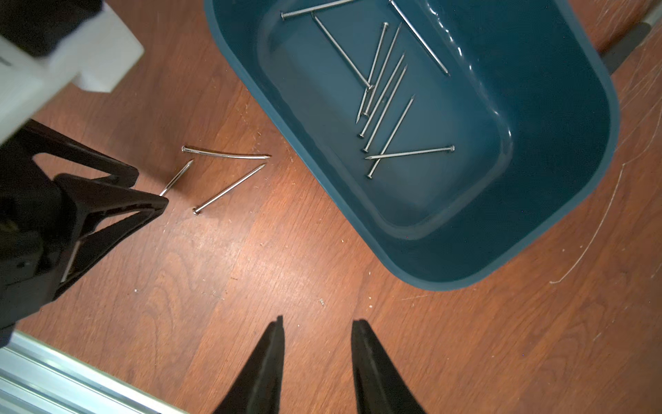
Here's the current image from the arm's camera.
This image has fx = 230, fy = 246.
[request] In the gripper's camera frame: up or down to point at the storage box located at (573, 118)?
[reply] up
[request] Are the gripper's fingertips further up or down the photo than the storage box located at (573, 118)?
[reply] down
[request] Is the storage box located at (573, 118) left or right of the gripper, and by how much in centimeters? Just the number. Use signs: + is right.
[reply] +15.8
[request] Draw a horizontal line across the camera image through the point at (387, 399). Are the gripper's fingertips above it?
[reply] yes
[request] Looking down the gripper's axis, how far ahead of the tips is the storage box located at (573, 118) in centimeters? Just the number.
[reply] 9.3
